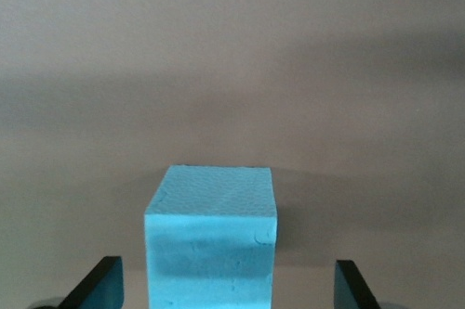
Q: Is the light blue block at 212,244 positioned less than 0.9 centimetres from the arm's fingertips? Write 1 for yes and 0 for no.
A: 0
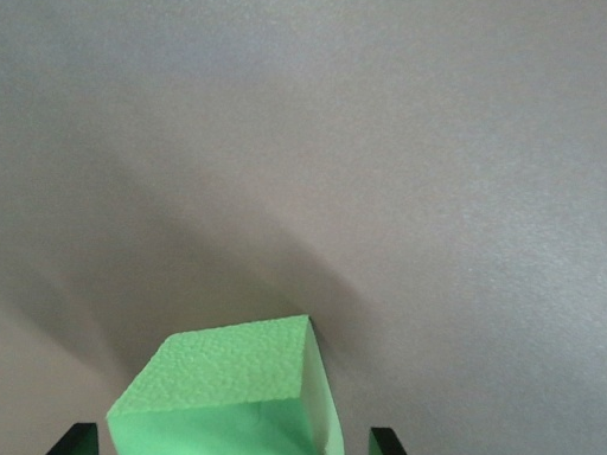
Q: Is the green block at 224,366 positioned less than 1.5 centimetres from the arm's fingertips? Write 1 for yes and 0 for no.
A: 0
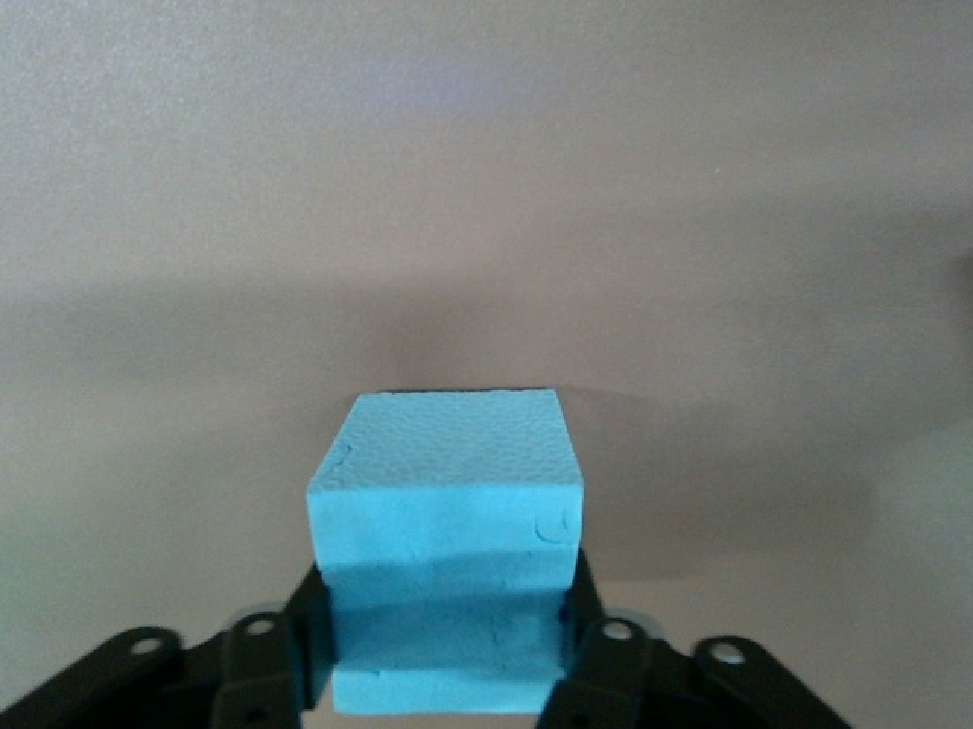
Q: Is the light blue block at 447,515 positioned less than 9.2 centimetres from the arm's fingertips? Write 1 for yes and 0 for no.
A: 1
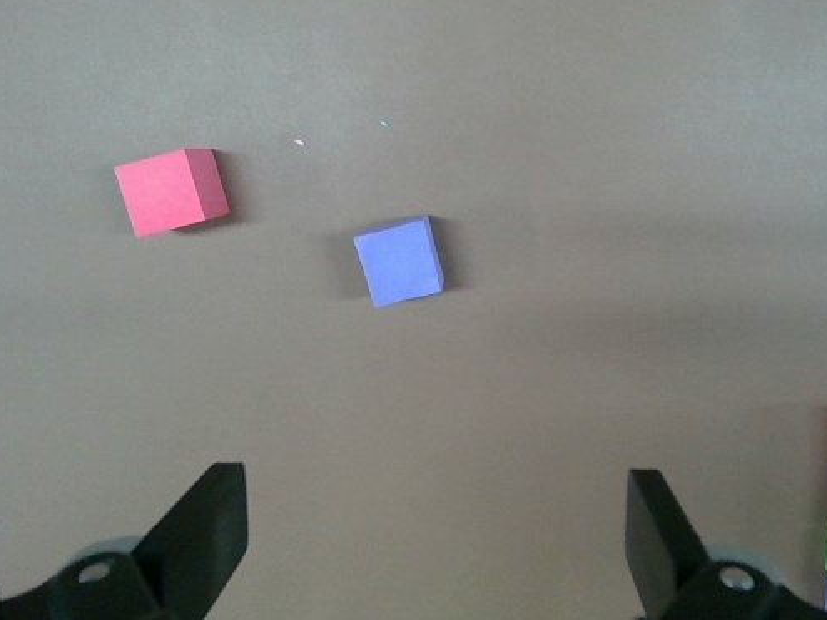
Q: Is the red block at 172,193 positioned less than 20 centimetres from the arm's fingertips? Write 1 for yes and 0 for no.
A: 0
